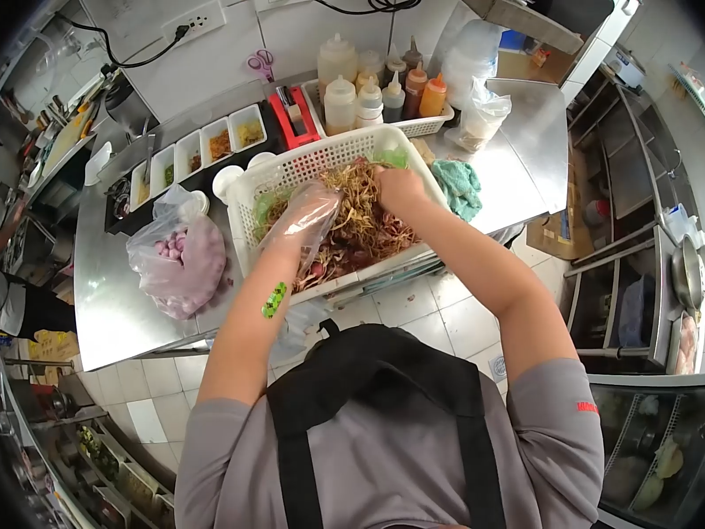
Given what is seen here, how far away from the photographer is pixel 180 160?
0.50m

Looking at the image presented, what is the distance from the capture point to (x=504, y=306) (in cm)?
28.8

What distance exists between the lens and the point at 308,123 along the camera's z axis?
50.1cm

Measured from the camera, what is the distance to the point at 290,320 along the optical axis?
74.5cm

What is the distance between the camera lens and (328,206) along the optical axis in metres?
0.39

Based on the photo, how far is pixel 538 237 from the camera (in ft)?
4.34

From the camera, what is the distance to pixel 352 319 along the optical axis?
128.1cm

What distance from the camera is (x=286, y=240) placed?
35.6cm

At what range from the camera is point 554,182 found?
0.56 m

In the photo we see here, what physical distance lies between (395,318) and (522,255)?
817 millimetres

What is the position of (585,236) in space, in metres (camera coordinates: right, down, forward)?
(1.427, -0.187, 1.194)

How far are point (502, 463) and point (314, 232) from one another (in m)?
0.36

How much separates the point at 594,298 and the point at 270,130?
1.48m

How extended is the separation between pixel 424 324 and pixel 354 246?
94.2cm

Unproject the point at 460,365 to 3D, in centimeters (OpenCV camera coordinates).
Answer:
(11.7, 10.9, 26.2)

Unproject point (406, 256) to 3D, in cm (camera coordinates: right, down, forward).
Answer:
(8.5, -1.2, 42.4)

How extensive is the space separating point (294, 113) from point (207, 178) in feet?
0.76

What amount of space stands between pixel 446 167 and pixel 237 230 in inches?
16.64
